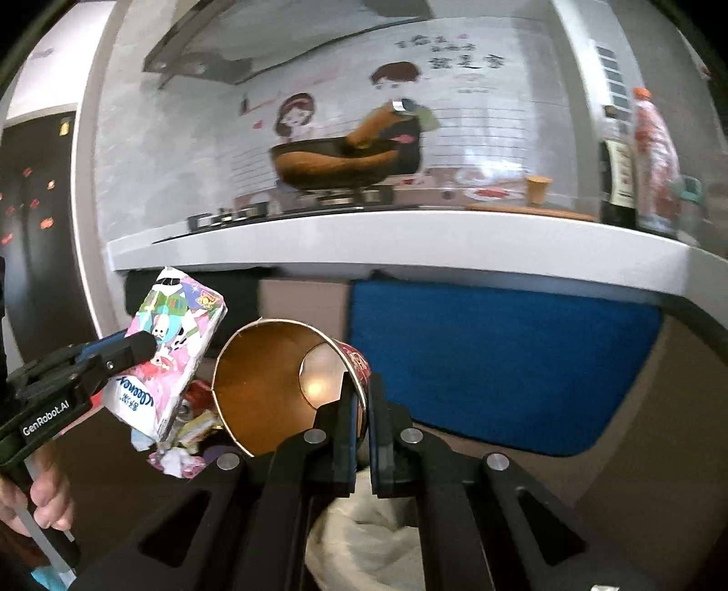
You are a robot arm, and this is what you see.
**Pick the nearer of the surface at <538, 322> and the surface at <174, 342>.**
surface at <174, 342>

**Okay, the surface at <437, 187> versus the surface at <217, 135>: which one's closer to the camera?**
surface at <437, 187>

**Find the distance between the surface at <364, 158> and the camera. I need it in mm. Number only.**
484

